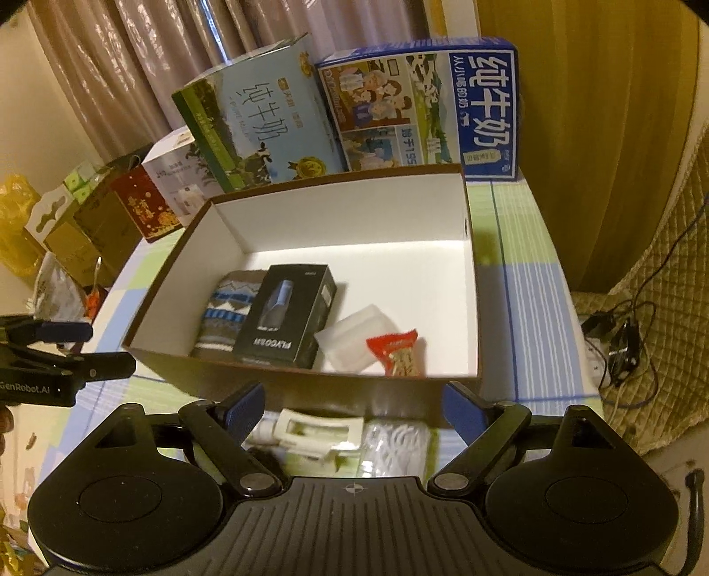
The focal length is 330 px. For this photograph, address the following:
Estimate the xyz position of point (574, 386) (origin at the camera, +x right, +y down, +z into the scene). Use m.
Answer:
(0.221, 0.079, 0.271)

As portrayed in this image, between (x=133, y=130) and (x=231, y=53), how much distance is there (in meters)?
0.764

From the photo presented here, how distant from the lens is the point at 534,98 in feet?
1.394

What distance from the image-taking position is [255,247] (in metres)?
0.492

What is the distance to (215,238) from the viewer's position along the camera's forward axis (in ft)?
1.449

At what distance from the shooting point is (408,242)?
0.433 meters

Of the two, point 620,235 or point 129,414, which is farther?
point 620,235

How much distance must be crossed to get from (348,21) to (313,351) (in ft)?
4.141

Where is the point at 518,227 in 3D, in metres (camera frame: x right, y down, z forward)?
(0.226, -0.109, 0.407)

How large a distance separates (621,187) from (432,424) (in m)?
0.681

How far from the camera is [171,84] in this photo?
1090 mm

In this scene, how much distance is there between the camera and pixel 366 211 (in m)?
0.402

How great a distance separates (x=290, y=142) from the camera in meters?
0.444

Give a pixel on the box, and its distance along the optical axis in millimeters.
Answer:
[310, 385], 241 millimeters

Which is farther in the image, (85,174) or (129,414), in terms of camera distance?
(85,174)

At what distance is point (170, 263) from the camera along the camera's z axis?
361 millimetres

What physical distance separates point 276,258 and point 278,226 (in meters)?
0.054

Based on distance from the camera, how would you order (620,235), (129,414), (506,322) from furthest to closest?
(620,235) → (506,322) → (129,414)
